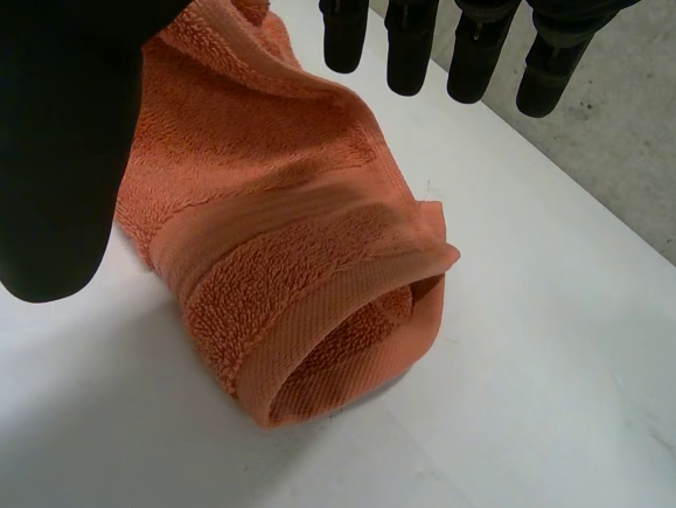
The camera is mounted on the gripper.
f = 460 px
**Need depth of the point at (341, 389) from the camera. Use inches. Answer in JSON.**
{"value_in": 7.1}

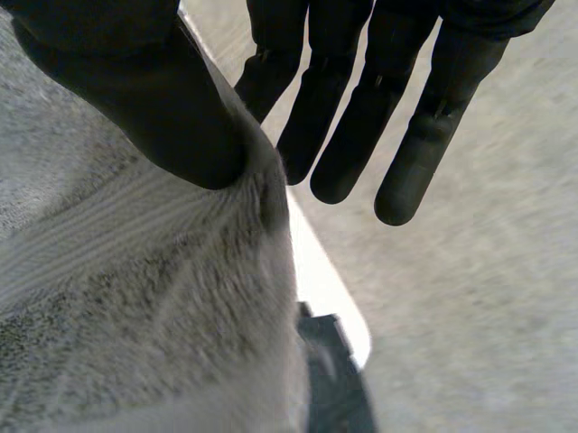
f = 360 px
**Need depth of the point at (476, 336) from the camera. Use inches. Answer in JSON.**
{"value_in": 24.4}

